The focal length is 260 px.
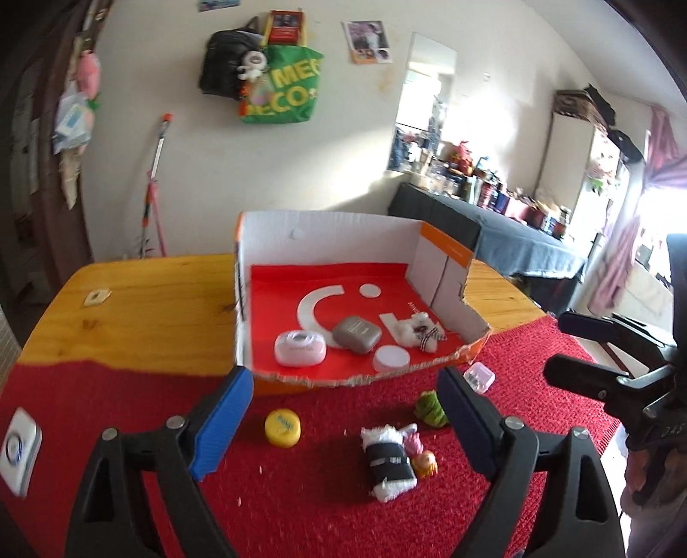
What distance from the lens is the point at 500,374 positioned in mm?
291

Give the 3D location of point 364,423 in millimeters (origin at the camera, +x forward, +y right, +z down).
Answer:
(220, 18, 113)

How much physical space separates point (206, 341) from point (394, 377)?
21.4cm

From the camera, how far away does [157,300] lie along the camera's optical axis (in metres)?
0.307

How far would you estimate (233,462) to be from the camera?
0.167 m

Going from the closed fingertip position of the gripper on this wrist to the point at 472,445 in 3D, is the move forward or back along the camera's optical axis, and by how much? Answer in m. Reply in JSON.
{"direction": "back", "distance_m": 0.059}

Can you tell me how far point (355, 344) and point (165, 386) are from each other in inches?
8.04

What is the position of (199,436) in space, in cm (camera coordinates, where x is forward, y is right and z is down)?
(6.4, -4.4, 4.3)

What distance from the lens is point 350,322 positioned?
11.82 inches

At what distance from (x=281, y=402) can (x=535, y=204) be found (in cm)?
211.1

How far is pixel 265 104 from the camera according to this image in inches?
32.12

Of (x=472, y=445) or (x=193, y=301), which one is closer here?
(x=472, y=445)

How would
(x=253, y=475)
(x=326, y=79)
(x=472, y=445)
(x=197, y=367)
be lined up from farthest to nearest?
(x=326, y=79)
(x=197, y=367)
(x=253, y=475)
(x=472, y=445)

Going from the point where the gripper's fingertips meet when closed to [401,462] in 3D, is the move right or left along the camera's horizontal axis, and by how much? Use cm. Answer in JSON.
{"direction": "right", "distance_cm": 4.5}

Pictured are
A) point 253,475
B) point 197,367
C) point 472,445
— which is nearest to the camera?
point 472,445

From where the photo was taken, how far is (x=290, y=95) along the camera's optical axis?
82.0 cm

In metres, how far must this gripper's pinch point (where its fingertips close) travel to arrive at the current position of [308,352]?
0.124

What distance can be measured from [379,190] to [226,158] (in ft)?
2.747

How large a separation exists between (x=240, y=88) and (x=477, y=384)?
1.176 metres

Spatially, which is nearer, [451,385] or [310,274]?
[451,385]

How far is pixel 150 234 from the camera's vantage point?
3.285 feet

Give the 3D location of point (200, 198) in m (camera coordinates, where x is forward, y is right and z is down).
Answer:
(1.050, -0.671, -0.464)

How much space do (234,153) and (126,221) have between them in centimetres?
61.3

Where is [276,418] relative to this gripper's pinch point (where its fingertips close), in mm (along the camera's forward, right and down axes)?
(66, -55, 64)

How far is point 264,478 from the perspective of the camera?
163 millimetres

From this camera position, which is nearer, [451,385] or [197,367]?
[451,385]

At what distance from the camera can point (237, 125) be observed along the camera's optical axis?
937 mm
